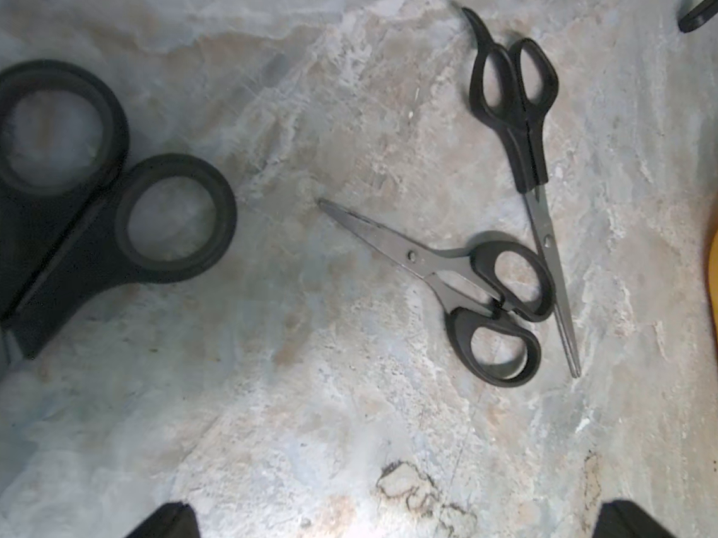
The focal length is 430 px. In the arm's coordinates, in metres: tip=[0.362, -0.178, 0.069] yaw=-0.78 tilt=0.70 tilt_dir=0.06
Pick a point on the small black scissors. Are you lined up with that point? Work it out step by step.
Small black scissors: pixel (470, 315)
Going straight down, the gripper lands at: (311, 442)
Gap right in the image ≈ 0.065 m
Gap up in the image ≈ 0.040 m
Image right, in the arm's axes = (cos(yaw), sin(yaw)) = (cos(-0.78), sin(-0.78)) = (0.711, -0.703)
Image up, in the arm's axes = (-sin(yaw), cos(yaw)) = (0.703, 0.711)
Move = gap right · image right + gap up · image up = 0.065 · (0.711, -0.703) + 0.040 · (0.703, 0.711) = (0.074, -0.017) m
Target = tip + move = (0.362, -0.178) + (0.074, -0.017) = (0.436, -0.195) m
Length of the move = √(0.074² + (-0.017)²) = 0.076 m
Lined up (within 0.02 m)? 0.076 ≥ 0.02, so no
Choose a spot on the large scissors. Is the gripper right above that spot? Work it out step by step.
Large scissors: pixel (66, 252)
Going straight down, the gripper lands at: (311, 442)
Gap right in the image ≈ -0.069 m
Gap up in the image ≈ 0.058 m
Image right, in the arm's axes = (cos(yaw), sin(yaw)) = (cos(-0.78), sin(-0.78)) = (0.711, -0.703)
Image up, in the arm's axes = (-sin(yaw), cos(yaw)) = (0.703, 0.711)
Move = gap right · image right + gap up · image up = -0.069 · (0.711, -0.703) + 0.058 · (0.703, 0.711) = (-0.008, 0.090) m
Target = tip + move = (0.362, -0.178) + (-0.008, 0.090) = (0.354, -0.088) m
Length of the move = √((-0.008)² + 0.090²) = 0.090 m
Lined up (within 0.02 m)? 0.090 ≥ 0.02, so no
